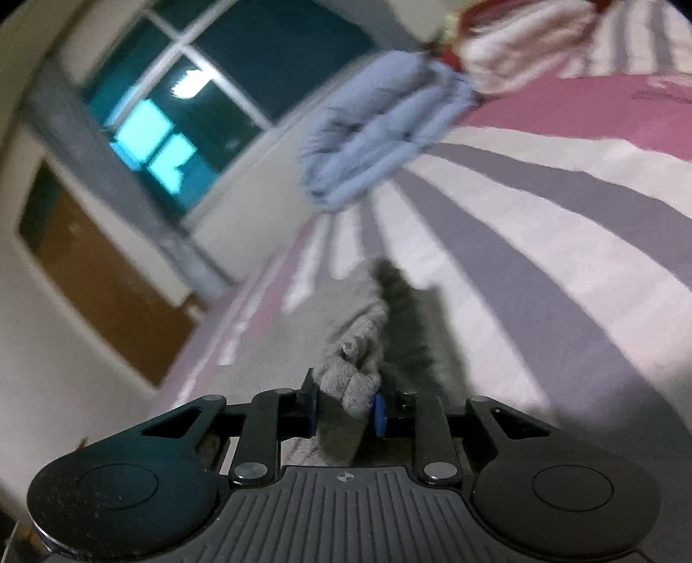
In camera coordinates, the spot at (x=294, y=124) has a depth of 62.1 in.
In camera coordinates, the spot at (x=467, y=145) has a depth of 20.0 in.
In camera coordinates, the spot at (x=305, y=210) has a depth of 69.8 in.
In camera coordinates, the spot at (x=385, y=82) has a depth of 26.4 in.
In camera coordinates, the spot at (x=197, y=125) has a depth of 62.1 in.
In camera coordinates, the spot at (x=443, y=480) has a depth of 2.1 in.
